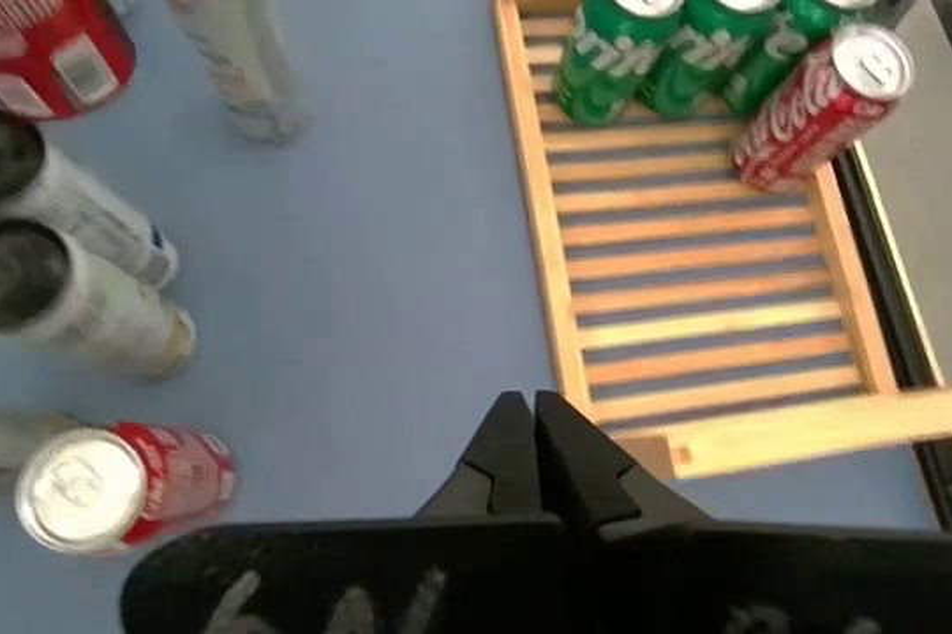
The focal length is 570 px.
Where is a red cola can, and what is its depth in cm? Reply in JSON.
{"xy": [838, 95], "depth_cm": 35.7}
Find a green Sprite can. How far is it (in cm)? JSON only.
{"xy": [623, 29], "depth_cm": 35.5}
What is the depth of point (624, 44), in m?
0.365
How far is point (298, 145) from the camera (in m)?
0.439
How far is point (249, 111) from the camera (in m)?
0.395
